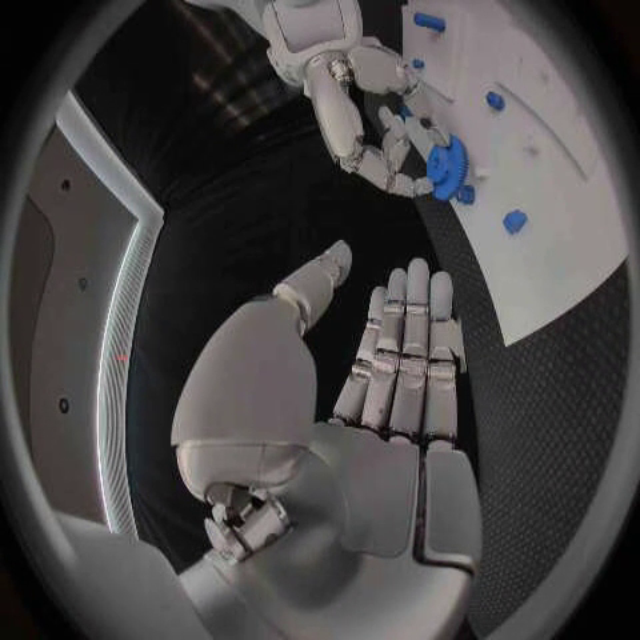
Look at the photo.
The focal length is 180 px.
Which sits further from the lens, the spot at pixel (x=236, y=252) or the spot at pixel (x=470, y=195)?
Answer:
the spot at pixel (x=236, y=252)
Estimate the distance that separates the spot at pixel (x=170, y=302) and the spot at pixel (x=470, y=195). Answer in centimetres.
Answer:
about 125.6 centimetres
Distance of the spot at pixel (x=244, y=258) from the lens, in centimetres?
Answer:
about 81.7 centimetres
